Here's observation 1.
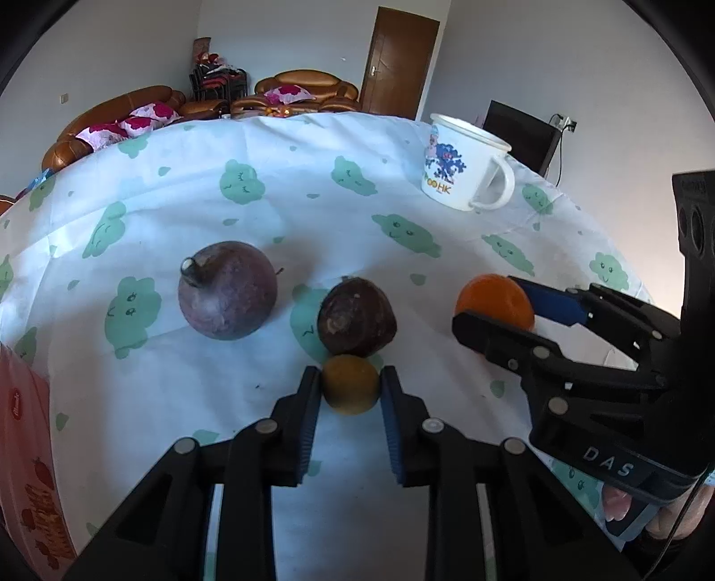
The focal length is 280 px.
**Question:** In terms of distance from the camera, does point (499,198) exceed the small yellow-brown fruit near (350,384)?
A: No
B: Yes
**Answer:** B

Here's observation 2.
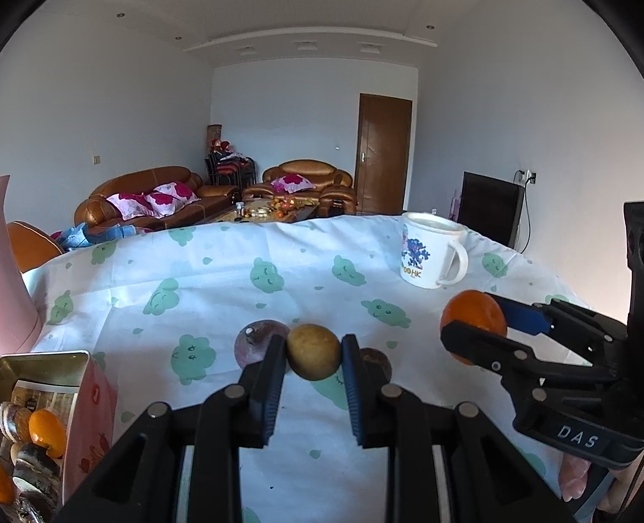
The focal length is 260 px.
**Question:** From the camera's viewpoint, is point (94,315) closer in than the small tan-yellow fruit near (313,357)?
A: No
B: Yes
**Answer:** A

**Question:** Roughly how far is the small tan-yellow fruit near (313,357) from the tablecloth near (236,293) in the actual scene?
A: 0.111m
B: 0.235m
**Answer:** B

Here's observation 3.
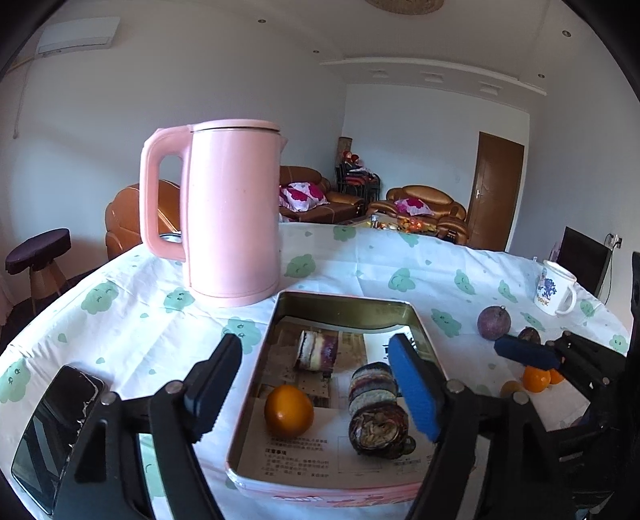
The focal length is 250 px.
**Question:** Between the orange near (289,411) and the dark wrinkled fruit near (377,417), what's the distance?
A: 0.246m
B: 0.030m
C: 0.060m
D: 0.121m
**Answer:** C

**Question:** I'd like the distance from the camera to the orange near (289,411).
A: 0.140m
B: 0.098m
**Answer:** A

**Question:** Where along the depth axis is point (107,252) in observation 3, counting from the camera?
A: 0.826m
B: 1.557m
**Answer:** B

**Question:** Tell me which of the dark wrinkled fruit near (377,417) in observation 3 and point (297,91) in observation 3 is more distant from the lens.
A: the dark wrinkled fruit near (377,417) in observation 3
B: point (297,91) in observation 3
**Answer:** B

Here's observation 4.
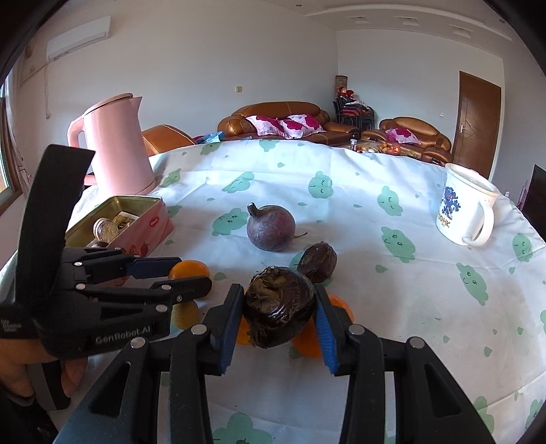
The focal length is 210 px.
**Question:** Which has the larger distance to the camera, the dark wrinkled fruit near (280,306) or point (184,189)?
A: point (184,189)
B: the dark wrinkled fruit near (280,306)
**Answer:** A

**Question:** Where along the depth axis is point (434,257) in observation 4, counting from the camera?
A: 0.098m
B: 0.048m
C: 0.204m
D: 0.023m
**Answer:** C

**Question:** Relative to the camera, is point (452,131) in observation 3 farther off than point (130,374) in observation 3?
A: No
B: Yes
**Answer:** B

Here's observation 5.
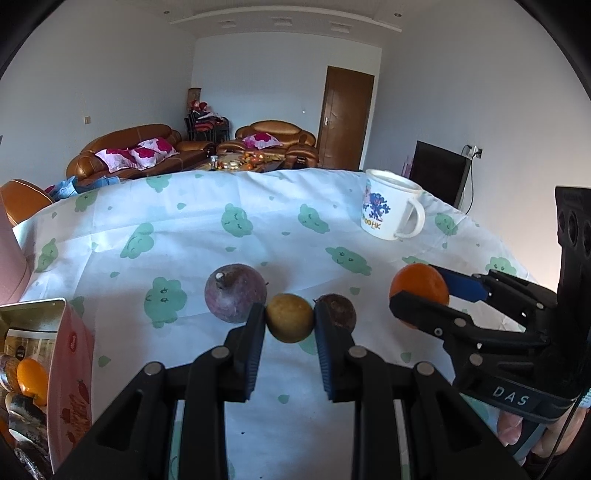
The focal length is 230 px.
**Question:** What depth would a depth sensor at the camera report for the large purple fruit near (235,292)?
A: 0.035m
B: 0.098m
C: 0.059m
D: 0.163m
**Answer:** D

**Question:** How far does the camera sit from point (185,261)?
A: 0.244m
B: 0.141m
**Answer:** A

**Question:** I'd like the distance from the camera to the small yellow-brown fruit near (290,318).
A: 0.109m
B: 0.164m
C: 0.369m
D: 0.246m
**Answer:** A

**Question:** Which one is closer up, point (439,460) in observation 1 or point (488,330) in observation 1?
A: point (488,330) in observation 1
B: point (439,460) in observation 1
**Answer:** B

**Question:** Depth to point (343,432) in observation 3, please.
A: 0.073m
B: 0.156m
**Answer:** B

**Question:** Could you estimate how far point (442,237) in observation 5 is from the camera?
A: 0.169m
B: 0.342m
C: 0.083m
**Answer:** B

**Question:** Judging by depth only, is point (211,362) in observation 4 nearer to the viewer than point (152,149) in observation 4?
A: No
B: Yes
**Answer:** B

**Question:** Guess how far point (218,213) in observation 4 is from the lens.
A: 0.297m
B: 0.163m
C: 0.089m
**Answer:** A

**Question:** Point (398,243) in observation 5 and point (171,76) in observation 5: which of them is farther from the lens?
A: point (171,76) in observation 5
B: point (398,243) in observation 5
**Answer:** A

